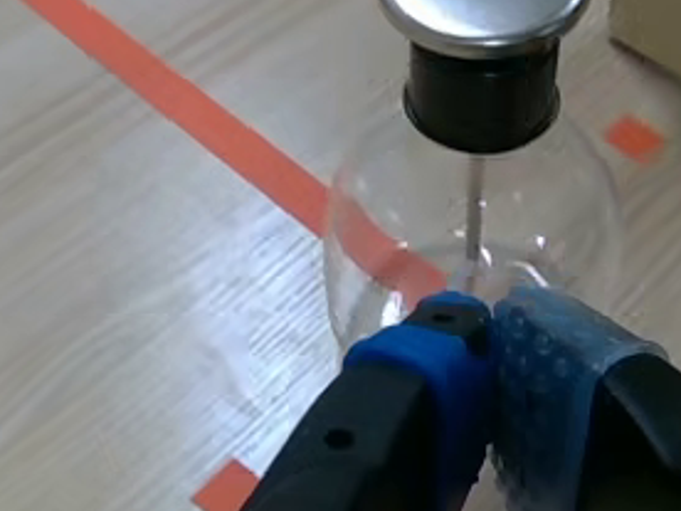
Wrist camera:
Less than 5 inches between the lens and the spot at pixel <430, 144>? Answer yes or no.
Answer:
No.
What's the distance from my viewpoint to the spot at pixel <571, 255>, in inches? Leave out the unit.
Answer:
11
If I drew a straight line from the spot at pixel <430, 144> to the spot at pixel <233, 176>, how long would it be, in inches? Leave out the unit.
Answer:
6
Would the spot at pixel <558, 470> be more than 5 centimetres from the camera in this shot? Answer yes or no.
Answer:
Yes.
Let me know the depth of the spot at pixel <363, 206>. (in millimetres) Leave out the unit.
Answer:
277
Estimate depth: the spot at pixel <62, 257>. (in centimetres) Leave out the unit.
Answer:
37
